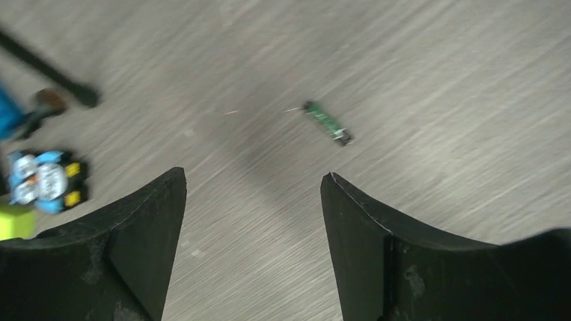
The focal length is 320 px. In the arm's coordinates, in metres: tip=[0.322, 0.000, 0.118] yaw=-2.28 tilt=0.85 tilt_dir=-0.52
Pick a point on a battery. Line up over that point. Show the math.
Battery: at (337, 132)
Spot straight below the gripper: (285, 156)
Offset right in the image ≈ 0.041 m
Offset up in the image ≈ 0.020 m
Image right, in the arm's axes = (cos(yaw), sin(yaw)) = (cos(-2.28), sin(-2.28)) = (-0.651, -0.759)
Image up, in the arm's axes = (-sin(yaw), cos(yaw)) = (0.759, -0.651)
Move = offset right × image right + offset up × image up = 0.041 × (-0.651, -0.759) + 0.020 × (0.759, -0.651) = (-0.012, -0.044) m
New position = tip + move = (0.322, 0.000) + (-0.012, -0.044) = (0.310, -0.044) m
Distance to move = √((-0.012)² + (-0.044)²) = 0.046 m
Lined up before moving (within 0.02 m)? 0.046 ≥ 0.02, so no
